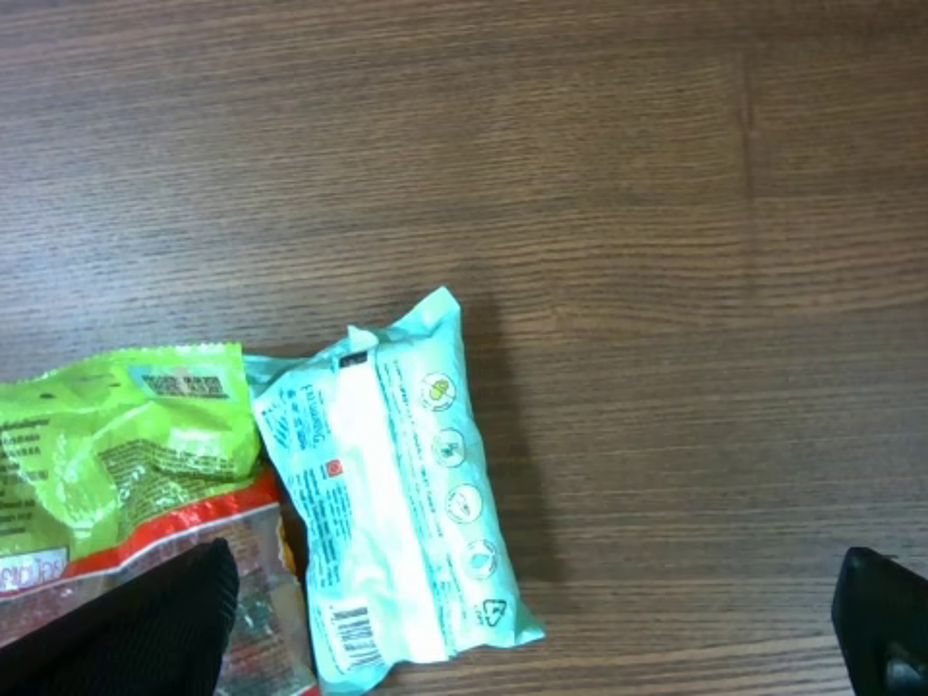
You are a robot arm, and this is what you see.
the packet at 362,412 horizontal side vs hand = left
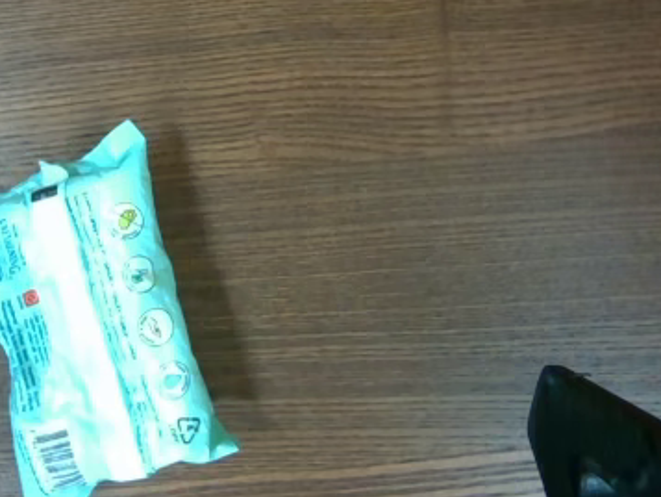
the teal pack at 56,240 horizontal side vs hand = left
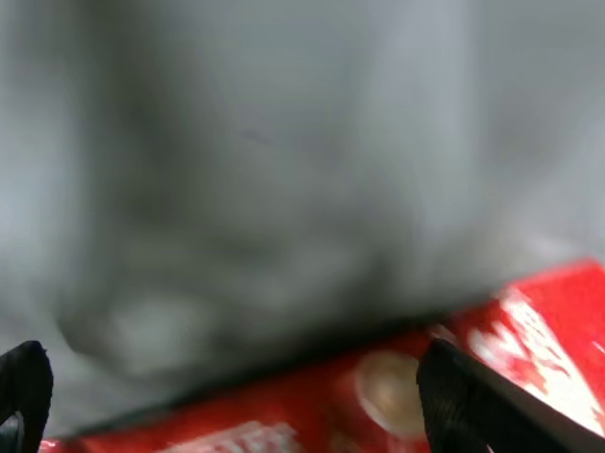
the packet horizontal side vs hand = right
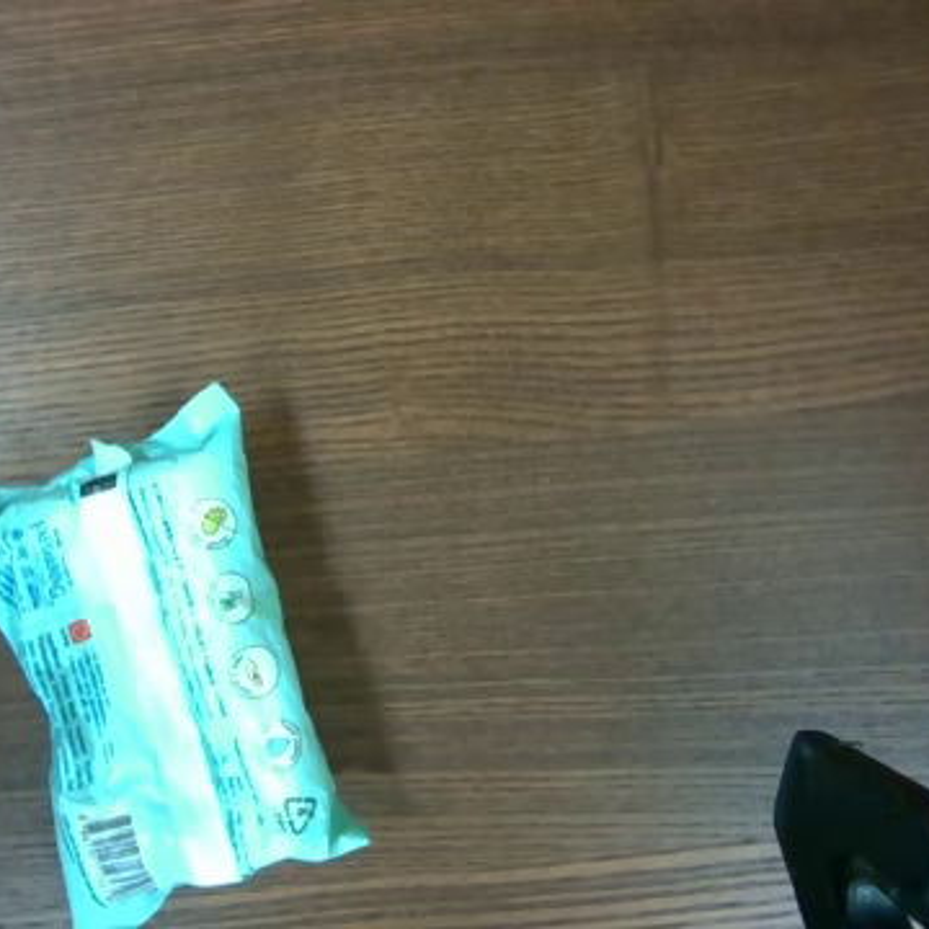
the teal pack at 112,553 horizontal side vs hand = left
